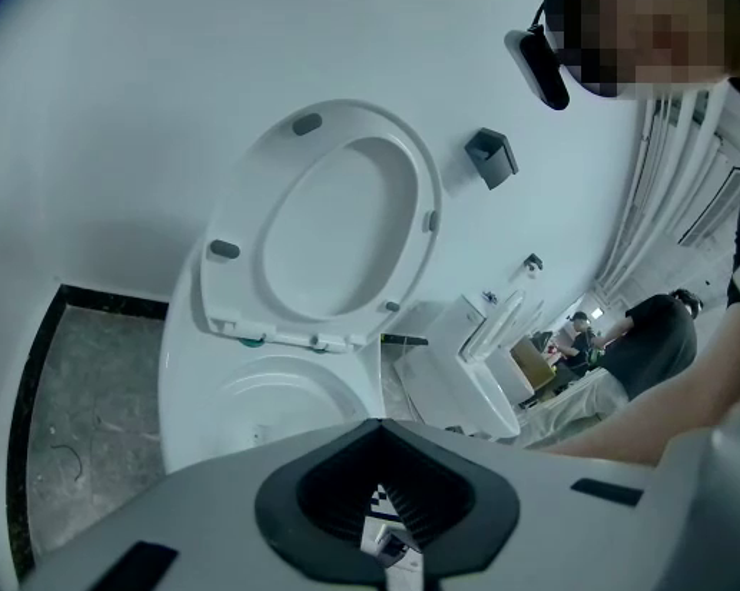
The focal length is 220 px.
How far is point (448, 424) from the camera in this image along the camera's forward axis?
948 mm

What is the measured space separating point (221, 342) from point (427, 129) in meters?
0.717

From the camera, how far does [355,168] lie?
305mm

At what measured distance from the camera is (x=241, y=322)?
313 mm

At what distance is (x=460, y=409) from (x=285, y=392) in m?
0.871

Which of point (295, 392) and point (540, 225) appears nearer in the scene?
point (295, 392)

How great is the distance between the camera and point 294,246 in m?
0.318

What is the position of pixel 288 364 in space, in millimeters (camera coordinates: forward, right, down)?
(395, -160, 133)

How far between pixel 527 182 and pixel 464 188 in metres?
0.386

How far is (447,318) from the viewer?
39.95 inches

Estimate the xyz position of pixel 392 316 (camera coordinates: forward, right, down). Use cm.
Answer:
(46.2, 4.9, 4.6)

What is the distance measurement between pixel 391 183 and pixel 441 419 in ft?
3.593

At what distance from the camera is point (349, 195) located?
326 millimetres

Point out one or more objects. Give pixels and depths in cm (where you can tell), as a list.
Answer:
- small dark holder (493, 155): 55.1 cm
- person (656, 347)

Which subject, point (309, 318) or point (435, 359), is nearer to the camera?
point (309, 318)

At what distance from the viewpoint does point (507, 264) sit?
1220mm

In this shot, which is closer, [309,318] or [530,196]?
[309,318]

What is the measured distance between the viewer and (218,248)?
24.3 centimetres
